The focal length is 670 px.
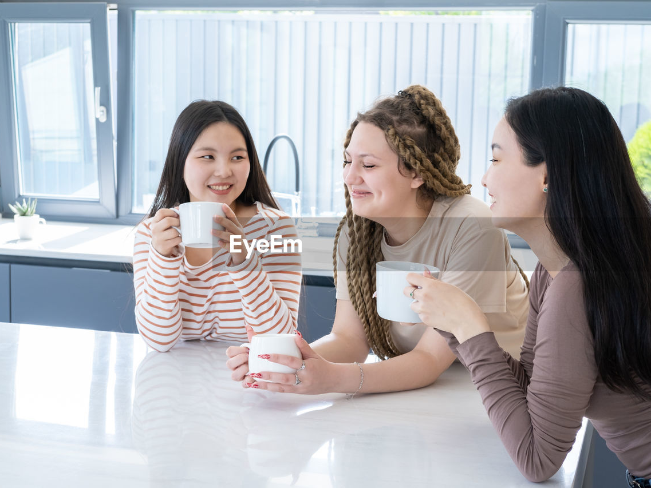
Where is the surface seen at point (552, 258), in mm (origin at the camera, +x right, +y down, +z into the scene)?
(365, 24, 1085)

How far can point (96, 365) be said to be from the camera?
1297 mm

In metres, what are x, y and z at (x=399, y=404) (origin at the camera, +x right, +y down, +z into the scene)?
(0.12, 0.27, 1.14)

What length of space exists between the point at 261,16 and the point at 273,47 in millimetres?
152

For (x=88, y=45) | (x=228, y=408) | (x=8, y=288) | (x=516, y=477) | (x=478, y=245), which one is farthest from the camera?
(x=88, y=45)

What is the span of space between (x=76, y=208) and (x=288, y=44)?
4.52ft

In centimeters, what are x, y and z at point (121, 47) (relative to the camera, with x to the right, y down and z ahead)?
(-100, -96, 328)

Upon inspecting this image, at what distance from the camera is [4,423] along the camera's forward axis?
101 centimetres

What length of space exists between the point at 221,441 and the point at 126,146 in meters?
2.66

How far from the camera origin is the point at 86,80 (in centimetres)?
336

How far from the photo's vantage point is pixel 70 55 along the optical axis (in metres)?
3.36

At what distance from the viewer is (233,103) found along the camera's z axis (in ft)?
10.8

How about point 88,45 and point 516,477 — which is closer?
point 516,477

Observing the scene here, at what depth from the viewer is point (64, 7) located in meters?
3.23

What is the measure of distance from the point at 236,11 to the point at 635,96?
1.84m

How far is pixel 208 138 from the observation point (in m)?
1.65

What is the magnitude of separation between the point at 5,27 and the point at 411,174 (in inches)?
108

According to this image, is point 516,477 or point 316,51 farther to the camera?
point 316,51

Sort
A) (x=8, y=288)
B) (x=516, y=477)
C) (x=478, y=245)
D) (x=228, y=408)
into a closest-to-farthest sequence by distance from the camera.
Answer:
(x=516, y=477)
(x=228, y=408)
(x=478, y=245)
(x=8, y=288)

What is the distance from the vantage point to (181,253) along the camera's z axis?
146cm

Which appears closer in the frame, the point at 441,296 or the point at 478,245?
the point at 441,296

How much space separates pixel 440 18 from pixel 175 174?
5.88 feet

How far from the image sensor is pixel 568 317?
2.95ft
